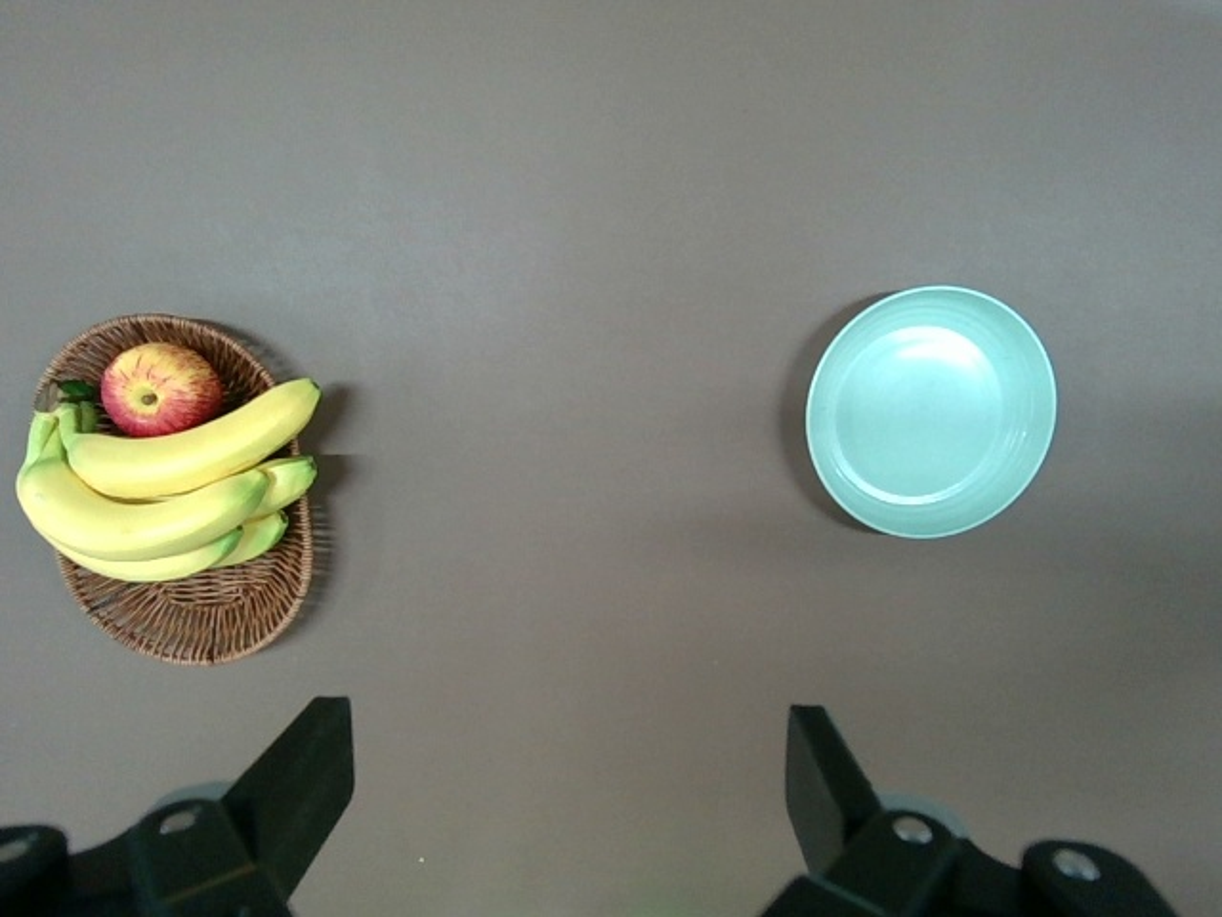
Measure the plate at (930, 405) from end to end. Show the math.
Actual size ≈ 19.8 cm
Endpoints: (930, 287), (930, 537)
Size in pixels = 537 - 287 = 250 px
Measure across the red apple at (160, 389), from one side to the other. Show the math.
Actual size ≈ 6.5 cm
Endpoints: (149, 343), (171, 431)
Size in pixels = √((171 - 149)² + (431 - 343)²) = 91 px
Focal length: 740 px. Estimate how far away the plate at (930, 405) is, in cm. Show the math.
Distance = focal length × actual size / size in pixels = 740 × 19.8 / 250 = 58.6 cm
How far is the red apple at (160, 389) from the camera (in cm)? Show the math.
Distance = focal length × actual size / size in pixels = 740 × 6.5 / 91 = 52.9 cm
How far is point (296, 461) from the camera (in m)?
0.547
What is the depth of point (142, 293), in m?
0.575
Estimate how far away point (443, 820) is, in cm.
66.3
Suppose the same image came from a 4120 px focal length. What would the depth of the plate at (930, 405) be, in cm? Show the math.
Distance = focal length × actual size / size in pixels = 4120 × 19.8 / 250 = 326.3 cm
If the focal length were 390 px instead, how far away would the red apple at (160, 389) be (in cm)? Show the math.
Distance = focal length × actual size / size in pixels = 390 × 6.5 / 91 = 27.9 cm
